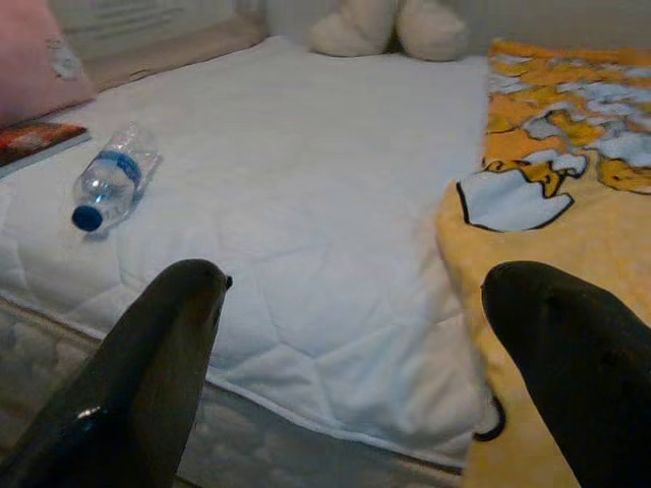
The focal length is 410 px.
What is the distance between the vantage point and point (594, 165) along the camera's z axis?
0.542 meters

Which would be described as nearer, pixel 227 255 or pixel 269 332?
pixel 269 332

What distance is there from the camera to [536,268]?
0.296ft

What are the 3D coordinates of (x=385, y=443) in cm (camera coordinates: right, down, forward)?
(4.7, 15.4, 31.3)

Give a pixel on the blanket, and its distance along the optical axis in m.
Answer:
[549, 141], 0.612 m

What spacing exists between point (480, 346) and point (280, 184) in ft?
1.105

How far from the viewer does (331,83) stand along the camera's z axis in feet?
3.144

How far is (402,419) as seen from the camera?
0.315 meters

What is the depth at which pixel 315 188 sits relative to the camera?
534mm

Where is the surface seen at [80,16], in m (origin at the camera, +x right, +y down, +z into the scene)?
(-0.537, -0.502, 0.909)

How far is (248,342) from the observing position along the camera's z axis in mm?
361

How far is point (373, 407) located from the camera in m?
0.320

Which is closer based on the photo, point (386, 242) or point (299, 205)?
point (386, 242)

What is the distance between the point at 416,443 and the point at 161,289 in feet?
0.949

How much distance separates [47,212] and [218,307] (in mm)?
511

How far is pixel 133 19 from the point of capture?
1.007 metres

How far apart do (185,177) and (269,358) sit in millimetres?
316

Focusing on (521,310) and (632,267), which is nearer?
(521,310)
